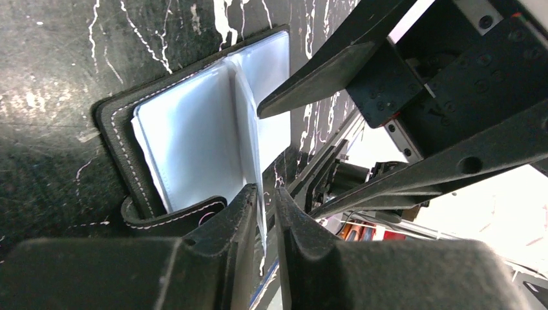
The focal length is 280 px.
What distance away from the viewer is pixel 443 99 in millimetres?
153

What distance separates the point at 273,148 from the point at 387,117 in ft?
0.320

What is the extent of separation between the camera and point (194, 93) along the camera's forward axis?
137 millimetres

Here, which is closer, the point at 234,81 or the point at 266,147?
the point at 234,81

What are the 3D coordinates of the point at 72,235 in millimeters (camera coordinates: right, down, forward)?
(-74, 29, 104)

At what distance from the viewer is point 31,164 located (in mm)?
87

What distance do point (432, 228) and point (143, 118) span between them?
0.425 meters

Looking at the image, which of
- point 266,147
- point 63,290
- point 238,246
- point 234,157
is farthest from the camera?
point 266,147

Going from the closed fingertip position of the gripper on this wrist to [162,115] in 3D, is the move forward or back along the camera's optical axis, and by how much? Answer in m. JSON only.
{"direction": "back", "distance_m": 0.027}

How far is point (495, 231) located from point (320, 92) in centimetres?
35.2

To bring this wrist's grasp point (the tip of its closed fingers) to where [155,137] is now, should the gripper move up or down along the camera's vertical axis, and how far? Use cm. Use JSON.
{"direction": "up", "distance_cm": 2.6}

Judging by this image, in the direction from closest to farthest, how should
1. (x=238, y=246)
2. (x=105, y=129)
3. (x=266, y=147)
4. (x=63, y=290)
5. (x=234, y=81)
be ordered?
(x=63, y=290)
(x=238, y=246)
(x=105, y=129)
(x=234, y=81)
(x=266, y=147)

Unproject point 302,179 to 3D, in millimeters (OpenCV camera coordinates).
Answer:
(44, 29, 363)

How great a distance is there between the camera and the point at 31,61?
8.0 centimetres

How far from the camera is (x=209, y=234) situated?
0.080 meters

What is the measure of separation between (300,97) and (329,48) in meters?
0.034

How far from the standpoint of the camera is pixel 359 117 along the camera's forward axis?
2.178ft

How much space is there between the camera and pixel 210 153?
160 millimetres

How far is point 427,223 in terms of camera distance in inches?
15.81

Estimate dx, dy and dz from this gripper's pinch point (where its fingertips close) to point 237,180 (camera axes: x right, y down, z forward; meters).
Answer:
(-0.019, -0.002, 0.043)

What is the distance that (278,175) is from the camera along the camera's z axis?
280 mm

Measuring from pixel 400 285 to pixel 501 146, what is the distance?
0.126m

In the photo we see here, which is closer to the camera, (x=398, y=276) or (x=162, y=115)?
(x=398, y=276)

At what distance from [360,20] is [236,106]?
0.084 m

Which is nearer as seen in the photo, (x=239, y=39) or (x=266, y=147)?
(x=239, y=39)

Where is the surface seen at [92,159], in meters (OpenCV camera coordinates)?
(-0.066, 0.001, 0.104)

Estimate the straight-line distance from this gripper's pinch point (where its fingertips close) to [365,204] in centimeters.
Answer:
6.2
